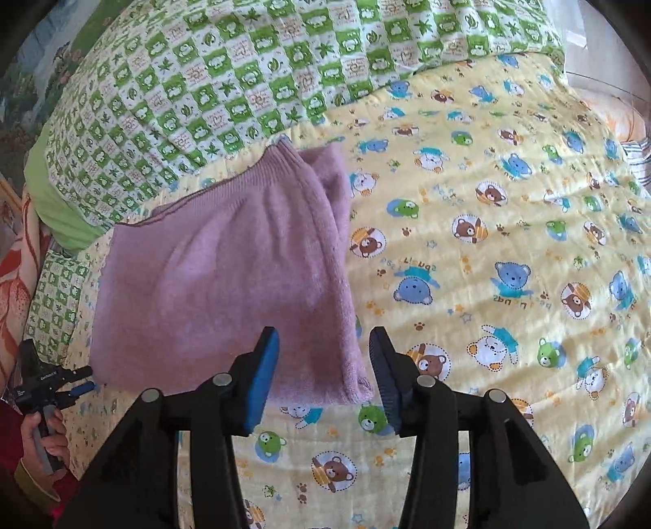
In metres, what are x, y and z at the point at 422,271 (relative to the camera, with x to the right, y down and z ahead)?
(0.080, 0.002, 0.192)

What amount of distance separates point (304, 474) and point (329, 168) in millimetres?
277

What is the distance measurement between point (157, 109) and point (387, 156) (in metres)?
0.399

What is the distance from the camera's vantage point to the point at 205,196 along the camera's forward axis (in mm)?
325

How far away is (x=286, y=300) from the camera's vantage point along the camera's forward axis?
0.195 m

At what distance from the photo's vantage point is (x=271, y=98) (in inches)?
13.00

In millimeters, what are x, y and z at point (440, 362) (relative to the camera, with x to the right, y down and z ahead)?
(81, 64, 150)

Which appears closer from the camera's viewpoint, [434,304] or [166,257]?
[434,304]

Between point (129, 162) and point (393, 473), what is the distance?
0.633 metres

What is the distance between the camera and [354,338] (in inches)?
6.35

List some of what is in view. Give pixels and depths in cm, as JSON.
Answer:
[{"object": "small purple knitted garment", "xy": [228, 284], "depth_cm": 23.0}, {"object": "green-and-white checked quilt", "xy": [228, 81], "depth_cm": 29.5}]

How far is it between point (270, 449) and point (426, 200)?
0.258 meters

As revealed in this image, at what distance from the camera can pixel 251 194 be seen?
287 millimetres

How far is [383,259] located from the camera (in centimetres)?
21.4

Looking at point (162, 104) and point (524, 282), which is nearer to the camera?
point (524, 282)

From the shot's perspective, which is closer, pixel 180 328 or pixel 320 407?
pixel 320 407

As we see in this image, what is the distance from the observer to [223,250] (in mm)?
261

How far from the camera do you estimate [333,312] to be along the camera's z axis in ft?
0.563
